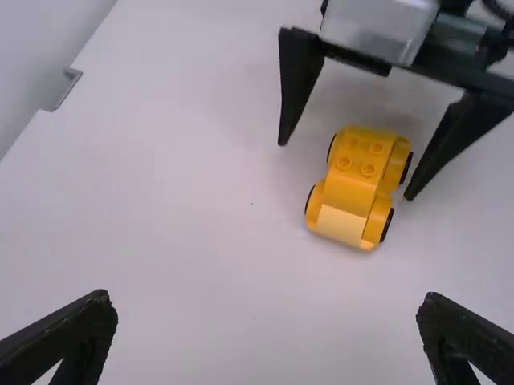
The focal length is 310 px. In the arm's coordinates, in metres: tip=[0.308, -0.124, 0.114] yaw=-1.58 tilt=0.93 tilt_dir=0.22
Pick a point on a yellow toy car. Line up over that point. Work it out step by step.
Yellow toy car: pixel (348, 206)
Spot straight below the gripper: (325, 327)
Offset right in the image ≈ 0.026 m
Offset up in the image ≈ 0.072 m
Image right, in the arm's axes = (cos(yaw), sin(yaw)) = (cos(-1.58), sin(-1.58)) = (-0.009, -1.000)
Image up, in the arm's axes = (-sin(yaw), cos(yaw)) = (1.000, -0.009)
Move = offset right * image right + offset up * image up = 0.026 * (-0.009, -1.000) + 0.072 * (1.000, -0.009) = (0.072, -0.027) m
Target = tip + move = (0.308, -0.124) + (0.072, -0.027) = (0.380, -0.151) m
Length of the move = sqrt(0.072^2 + (-0.027)^2) = 0.077 m
Lined up before moving (within 0.02 m)? 0.077 >= 0.02, so no
